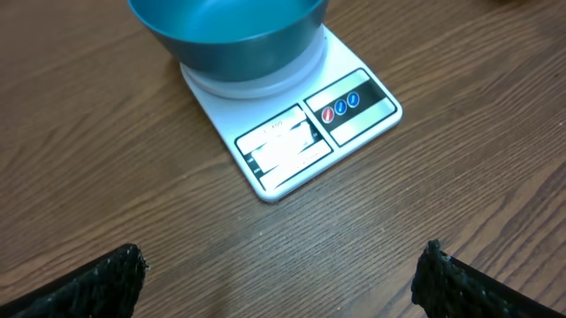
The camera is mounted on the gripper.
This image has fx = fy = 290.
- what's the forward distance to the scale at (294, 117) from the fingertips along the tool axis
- 6.8 in
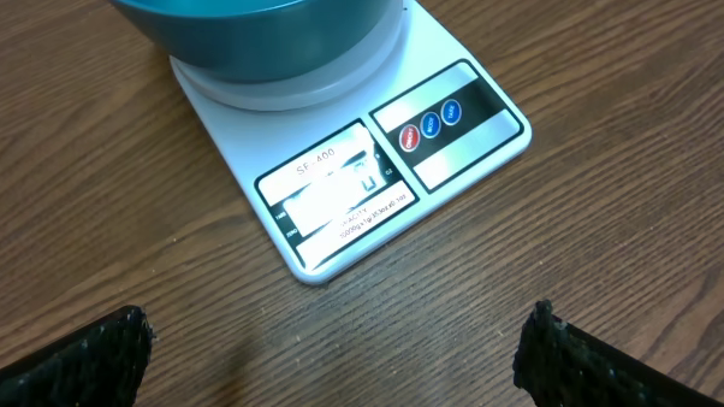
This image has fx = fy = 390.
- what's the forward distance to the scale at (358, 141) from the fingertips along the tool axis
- 5.1 in
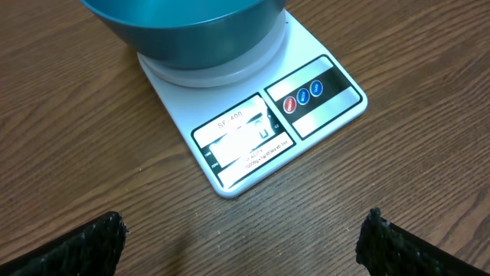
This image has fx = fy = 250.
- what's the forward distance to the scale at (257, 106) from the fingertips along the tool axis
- 5.1 in
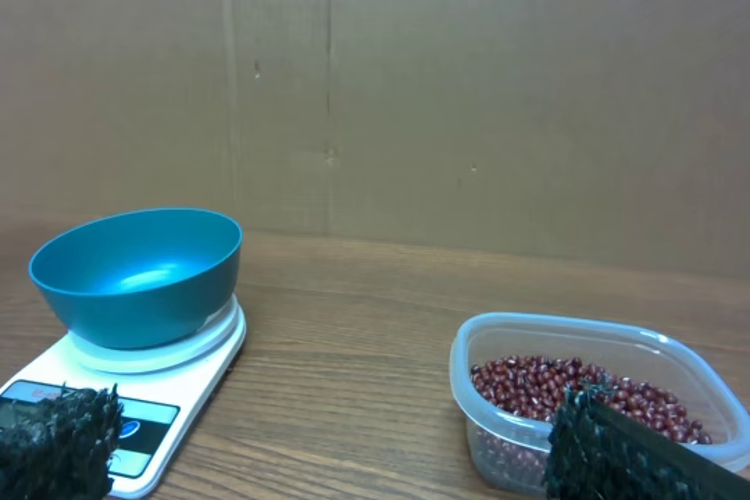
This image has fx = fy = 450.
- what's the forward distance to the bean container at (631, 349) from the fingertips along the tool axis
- 7.3 in
